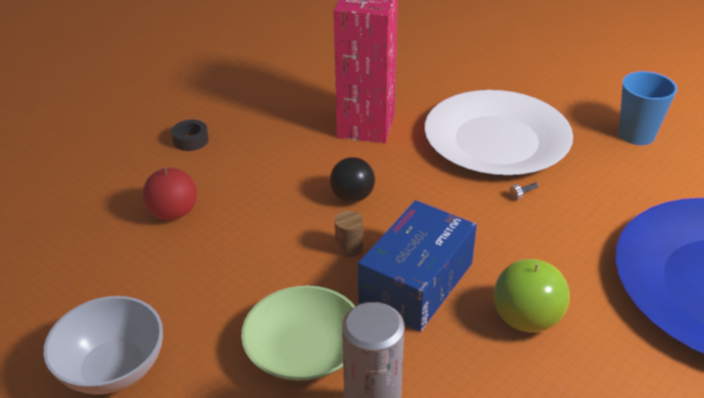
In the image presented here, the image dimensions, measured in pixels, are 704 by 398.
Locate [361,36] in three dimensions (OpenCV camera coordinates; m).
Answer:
(0.012, -0.204, 1.007)

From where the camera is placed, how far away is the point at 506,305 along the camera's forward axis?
816mm

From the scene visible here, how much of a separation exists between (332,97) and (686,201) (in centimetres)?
51.2

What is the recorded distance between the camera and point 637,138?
1088 mm

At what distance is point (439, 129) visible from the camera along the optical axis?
1.107 m

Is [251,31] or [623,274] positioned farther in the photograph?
[251,31]

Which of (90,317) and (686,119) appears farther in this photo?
(686,119)

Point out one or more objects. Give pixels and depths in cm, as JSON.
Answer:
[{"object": "bolt", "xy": [520, 191], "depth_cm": 99.8}, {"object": "box", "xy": [365, 68], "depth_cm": 103.5}]

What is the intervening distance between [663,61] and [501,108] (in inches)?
12.22

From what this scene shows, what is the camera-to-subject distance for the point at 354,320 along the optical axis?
68.4cm

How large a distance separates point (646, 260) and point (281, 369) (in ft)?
1.408

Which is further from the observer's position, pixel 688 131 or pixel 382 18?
pixel 688 131

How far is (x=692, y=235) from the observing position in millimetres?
947

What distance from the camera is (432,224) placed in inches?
34.80

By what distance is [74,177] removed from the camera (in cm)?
105.6

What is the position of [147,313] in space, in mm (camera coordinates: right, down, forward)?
(-210, 118, 826)

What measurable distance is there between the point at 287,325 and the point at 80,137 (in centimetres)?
47.2

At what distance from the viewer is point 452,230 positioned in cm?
87.5
